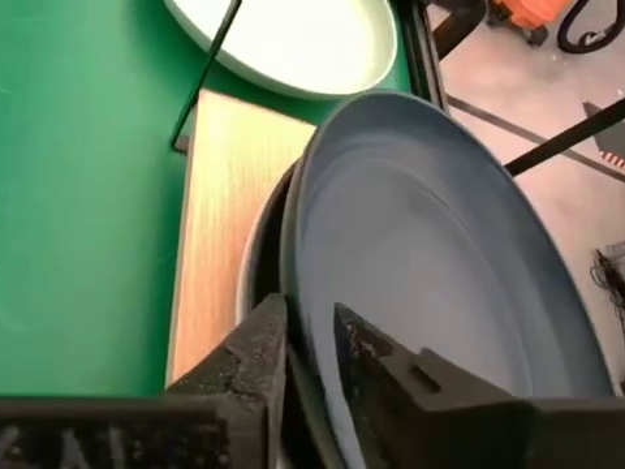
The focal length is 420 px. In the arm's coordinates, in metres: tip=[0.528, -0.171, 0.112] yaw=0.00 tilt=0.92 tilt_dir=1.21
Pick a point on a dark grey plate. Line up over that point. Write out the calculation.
Dark grey plate: at (416, 242)
Where the gripper would land: (304, 307)
Gap right in the image ≈ 0.083 m
Gap up in the image ≈ 0.053 m
Image right, in the arm's axes = (cos(yaw), sin(yaw)) = (cos(0.00), sin(0.00)) = (1.000, 0.000)
Image up, in the arm's axes = (-sin(yaw), cos(yaw)) = (0.000, 1.000)
Move = gap right × image right + gap up × image up = 0.083 × (1.000, 0.000) + 0.053 × (0.000, 1.000) = (0.083, 0.053) m
Target = tip + move = (0.528, -0.171) + (0.083, 0.053) = (0.611, -0.118) m
Distance to move = √(0.083² + 0.053²) = 0.098 m
Lined up already (within 0.02 m)? 0.098 ≥ 0.02, so no
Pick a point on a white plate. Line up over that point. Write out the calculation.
White plate: at (311, 47)
Where the gripper would land: (304, 307)
Gap right in the image ≈ 0.059 m
Gap up in the image ≈ 0.218 m
Image right, in the arm's axes = (cos(yaw), sin(yaw)) = (cos(0.00), sin(0.00)) = (1.000, 0.000)
Image up, in the arm's axes = (-sin(yaw), cos(yaw)) = (0.000, 1.000)
Move = gap right × image right + gap up × image up = 0.059 × (1.000, 0.000) + 0.218 × (0.000, 1.000) = (0.059, 0.218) m
Target = tip + move = (0.528, -0.171) + (0.059, 0.218) = (0.587, 0.047) m
Distance to move = √(0.059² + 0.218²) = 0.226 m
Lined up already (within 0.02 m)? 0.226 ≥ 0.02, so no
